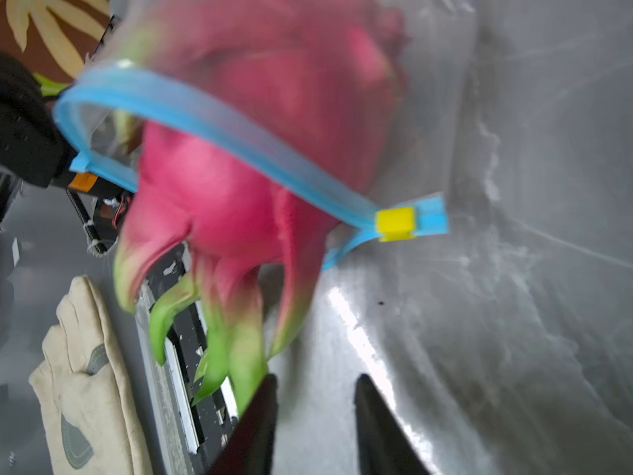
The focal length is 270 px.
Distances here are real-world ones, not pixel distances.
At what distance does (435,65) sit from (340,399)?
0.598 ft

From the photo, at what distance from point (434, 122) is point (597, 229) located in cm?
8.2

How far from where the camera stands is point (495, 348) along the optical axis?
0.117m

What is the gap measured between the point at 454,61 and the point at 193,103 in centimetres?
14.3

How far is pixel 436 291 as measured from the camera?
5.23 inches

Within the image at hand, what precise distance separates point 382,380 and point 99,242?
1.074 feet

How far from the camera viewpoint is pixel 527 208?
0.119m

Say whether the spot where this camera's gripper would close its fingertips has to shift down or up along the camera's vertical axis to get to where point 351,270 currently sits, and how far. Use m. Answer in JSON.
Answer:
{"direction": "up", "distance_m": 0.032}

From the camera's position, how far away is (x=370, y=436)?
6.7 centimetres

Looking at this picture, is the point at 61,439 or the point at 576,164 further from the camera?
the point at 61,439

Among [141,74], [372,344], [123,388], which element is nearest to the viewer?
[141,74]

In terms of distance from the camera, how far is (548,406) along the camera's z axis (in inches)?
4.19

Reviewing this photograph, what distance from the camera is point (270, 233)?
0.320 feet

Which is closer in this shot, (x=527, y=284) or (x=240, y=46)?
(x=240, y=46)

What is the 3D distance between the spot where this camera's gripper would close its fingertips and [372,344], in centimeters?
5.8

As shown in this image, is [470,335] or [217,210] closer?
[217,210]

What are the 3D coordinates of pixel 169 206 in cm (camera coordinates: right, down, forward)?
(-5.2, -1.0, 9.4)

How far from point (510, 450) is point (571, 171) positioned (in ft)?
0.365

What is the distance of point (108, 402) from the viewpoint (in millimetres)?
227

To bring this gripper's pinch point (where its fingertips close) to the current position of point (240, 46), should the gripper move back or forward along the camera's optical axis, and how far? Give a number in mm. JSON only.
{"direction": "back", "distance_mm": 20}

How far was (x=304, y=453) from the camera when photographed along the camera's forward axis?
0.155m

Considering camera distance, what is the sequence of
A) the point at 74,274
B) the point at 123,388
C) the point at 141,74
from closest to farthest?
the point at 141,74 < the point at 123,388 < the point at 74,274

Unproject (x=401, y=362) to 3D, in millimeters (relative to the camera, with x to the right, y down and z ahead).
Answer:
(43, 59, 136)

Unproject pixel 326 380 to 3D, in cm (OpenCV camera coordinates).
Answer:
(0.6, 7.8, 15.5)

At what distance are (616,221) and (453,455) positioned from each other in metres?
0.112

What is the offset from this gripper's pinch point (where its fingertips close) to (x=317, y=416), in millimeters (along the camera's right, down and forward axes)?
(1, 46, 59)

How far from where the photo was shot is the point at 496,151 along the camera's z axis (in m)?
0.129
